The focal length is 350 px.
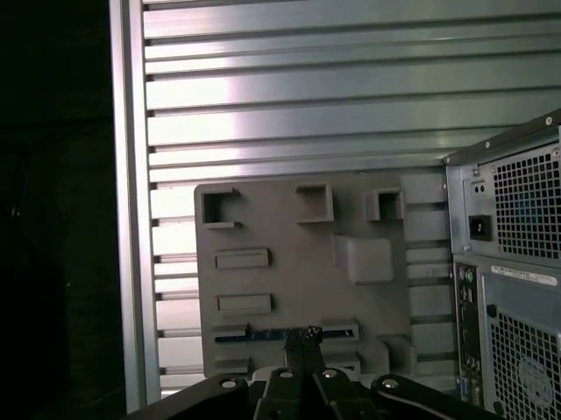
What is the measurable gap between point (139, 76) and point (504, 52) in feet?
1.306

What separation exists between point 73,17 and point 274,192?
133.5 centimetres

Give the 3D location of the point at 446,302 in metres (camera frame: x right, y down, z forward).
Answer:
(0.177, 0.093, 0.365)

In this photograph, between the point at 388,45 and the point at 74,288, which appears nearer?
the point at 388,45

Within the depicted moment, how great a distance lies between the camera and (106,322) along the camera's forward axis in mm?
1186

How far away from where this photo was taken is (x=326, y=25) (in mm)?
376

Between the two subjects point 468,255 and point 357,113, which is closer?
point 468,255

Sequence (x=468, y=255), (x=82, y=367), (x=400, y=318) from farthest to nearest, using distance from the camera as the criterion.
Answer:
(x=82, y=367)
(x=400, y=318)
(x=468, y=255)

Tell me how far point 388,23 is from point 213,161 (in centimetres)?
24.3

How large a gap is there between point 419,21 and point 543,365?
13.56 inches

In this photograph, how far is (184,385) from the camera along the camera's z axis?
0.368 m

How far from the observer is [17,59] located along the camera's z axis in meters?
1.232

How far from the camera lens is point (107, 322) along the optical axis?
1.186m

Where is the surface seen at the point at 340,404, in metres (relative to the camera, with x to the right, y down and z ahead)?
(0.016, 0.049, 0.089)

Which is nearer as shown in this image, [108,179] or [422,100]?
[422,100]

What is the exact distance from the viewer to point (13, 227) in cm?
117.5

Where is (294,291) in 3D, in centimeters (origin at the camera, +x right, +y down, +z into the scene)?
(1.5, 8.0, 36.1)

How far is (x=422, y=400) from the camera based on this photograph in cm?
9.3

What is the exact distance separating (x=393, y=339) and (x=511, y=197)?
0.175 m

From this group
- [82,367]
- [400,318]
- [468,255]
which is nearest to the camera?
[468,255]

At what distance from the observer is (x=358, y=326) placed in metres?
0.336

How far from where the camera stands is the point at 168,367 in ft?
1.214

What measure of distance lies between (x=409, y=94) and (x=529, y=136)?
15.8 centimetres
